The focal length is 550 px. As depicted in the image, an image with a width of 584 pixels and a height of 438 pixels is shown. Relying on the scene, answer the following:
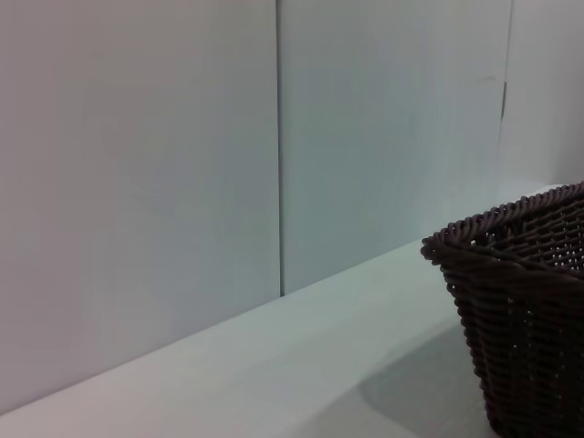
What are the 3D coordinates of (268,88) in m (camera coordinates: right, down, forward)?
(-0.016, -0.126, 0.529)

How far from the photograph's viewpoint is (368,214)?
0.68 meters

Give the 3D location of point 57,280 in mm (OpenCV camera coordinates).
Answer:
(-176, 46, 431)

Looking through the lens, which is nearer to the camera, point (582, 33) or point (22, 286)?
point (22, 286)

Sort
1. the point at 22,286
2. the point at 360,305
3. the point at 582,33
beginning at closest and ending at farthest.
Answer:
the point at 22,286 → the point at 360,305 → the point at 582,33

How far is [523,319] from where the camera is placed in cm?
35.3

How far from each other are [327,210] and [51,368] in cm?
32.4

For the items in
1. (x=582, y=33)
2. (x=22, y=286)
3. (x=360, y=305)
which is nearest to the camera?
(x=22, y=286)

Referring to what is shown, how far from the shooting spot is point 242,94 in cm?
51.0

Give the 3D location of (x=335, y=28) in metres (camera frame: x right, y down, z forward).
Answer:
(0.050, -0.197, 0.569)

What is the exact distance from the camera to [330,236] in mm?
644

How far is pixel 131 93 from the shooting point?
43.9 centimetres

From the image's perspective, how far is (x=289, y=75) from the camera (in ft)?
1.78

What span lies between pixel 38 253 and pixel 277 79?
0.27 meters

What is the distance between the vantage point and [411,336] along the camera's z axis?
543 mm

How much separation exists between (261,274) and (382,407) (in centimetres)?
19.8

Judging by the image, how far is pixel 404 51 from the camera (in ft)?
2.15

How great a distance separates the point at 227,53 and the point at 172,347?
27.1cm

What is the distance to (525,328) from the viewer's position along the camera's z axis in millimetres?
355

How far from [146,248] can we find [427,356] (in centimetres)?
26.9

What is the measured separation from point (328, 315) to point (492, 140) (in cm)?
44.2

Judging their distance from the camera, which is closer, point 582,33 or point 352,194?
point 352,194

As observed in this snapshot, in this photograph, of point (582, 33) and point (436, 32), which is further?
point (582, 33)
